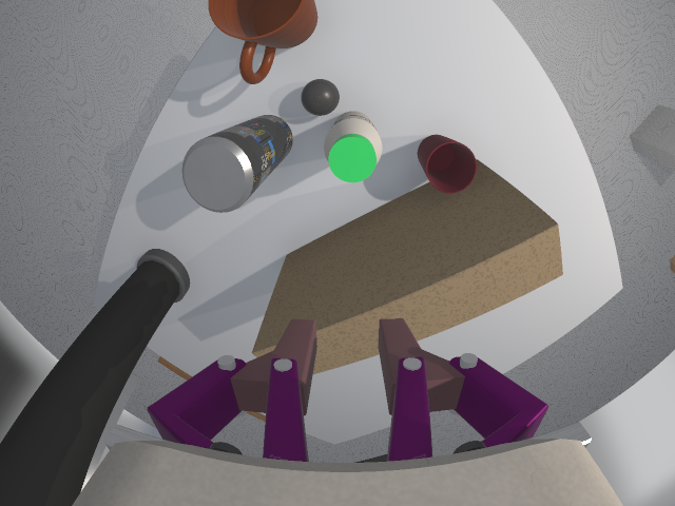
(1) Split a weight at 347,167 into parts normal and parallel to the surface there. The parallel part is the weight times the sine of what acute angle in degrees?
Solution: 0°
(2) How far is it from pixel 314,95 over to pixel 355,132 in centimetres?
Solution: 7.9cm
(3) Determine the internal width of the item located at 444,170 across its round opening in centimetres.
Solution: 4.5cm
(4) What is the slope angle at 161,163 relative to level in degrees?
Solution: 0°
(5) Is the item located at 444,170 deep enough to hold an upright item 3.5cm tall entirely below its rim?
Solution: yes
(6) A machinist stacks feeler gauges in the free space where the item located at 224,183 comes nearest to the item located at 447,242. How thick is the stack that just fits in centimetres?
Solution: 10.0cm
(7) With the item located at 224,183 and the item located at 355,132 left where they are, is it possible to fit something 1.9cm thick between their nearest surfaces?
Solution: yes
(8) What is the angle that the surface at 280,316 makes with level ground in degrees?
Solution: 90°
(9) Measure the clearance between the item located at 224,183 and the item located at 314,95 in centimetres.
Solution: 2.6cm
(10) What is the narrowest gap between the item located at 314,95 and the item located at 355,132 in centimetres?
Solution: 0.9cm
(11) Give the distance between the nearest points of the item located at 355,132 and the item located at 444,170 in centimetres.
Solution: 4.3cm
